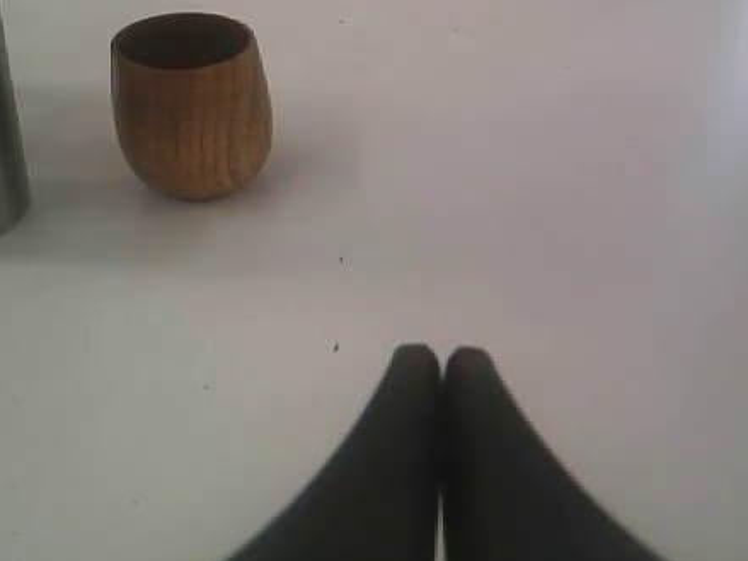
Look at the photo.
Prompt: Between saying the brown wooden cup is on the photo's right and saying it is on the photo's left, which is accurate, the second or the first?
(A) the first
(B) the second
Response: B

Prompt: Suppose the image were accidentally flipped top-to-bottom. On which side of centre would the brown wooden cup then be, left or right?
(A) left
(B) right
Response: A

